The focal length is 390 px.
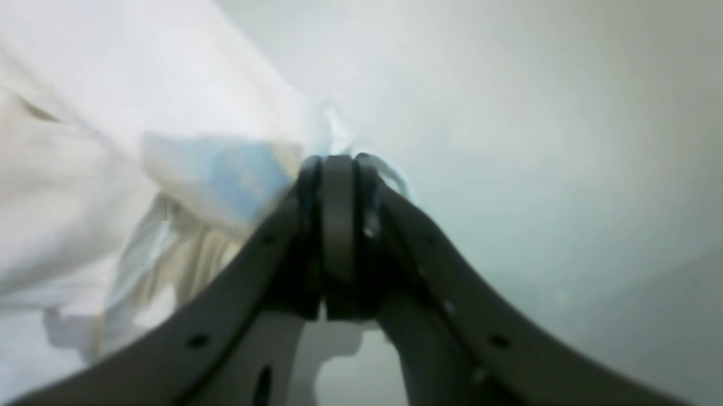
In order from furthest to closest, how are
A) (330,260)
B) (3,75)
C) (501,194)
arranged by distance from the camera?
1. (501,194)
2. (3,75)
3. (330,260)

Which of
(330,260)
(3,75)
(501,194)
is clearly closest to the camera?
(330,260)

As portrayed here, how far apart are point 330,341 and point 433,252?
12.1 centimetres

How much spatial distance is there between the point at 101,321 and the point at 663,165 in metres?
0.260

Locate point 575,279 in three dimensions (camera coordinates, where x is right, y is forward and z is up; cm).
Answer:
(11.1, 19.7, -4.0)

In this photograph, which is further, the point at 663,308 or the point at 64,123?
the point at 663,308

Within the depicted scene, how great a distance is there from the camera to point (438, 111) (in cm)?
16.5

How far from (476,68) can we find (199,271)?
13.8 centimetres

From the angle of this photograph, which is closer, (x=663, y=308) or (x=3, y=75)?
(x=3, y=75)

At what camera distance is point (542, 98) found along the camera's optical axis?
17.1 cm

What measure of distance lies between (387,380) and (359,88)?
0.464ft

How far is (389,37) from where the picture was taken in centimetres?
15.5

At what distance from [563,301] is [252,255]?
180 millimetres

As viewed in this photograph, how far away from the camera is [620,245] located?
0.647 feet

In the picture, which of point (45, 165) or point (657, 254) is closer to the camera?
point (45, 165)

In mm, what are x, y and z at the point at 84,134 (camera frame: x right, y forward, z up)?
(-93, 132, 23)

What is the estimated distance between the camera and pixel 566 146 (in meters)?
0.179

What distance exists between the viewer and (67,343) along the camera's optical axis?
0.146 m

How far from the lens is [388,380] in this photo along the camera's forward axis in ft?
0.637

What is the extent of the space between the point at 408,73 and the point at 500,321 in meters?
0.122

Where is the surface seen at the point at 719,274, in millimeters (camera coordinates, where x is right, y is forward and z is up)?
(204, 213, -41)

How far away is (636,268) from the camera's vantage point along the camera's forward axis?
203 millimetres

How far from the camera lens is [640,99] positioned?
0.591 ft
